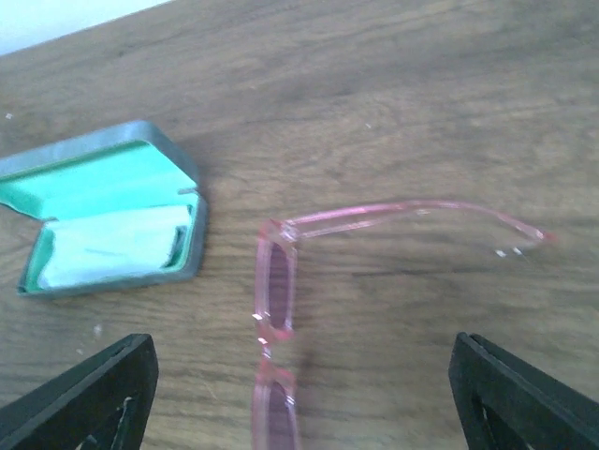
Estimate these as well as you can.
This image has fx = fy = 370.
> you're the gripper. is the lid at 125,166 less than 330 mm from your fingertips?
Yes.
